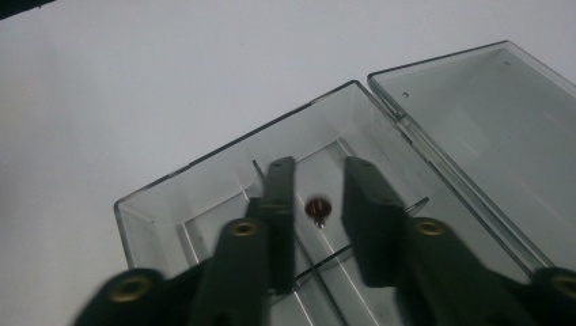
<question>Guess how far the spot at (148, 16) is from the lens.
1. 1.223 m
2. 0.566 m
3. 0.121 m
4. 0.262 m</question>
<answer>4.</answer>
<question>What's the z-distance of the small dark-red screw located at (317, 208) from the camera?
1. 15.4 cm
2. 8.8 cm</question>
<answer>1.</answer>
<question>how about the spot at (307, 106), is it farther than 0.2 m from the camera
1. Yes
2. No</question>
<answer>2.</answer>
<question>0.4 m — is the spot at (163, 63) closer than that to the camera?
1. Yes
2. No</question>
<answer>1.</answer>
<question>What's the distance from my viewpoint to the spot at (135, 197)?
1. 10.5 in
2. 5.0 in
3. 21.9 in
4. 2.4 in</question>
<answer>2.</answer>
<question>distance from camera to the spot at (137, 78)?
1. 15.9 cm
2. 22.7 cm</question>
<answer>2.</answer>
